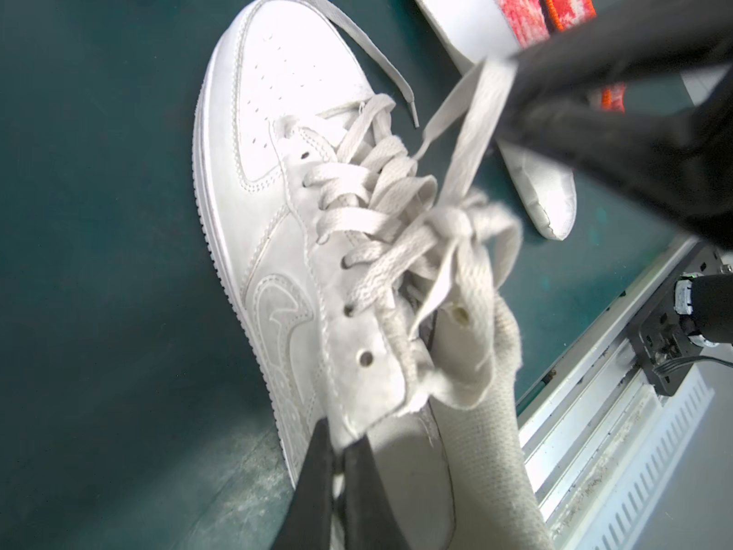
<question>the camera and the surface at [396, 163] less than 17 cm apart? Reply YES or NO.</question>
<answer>YES</answer>
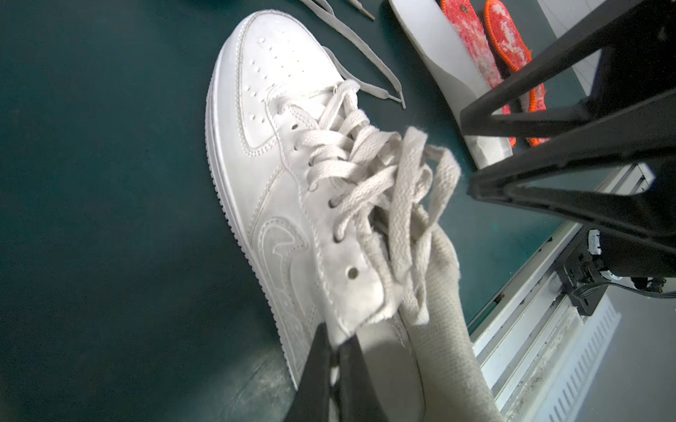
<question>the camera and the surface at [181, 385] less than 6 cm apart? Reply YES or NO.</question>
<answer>NO</answer>
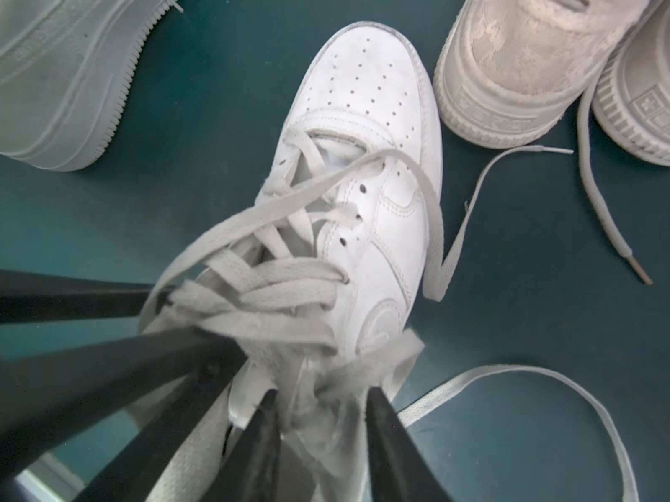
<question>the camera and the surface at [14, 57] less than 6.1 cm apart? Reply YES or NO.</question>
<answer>NO</answer>
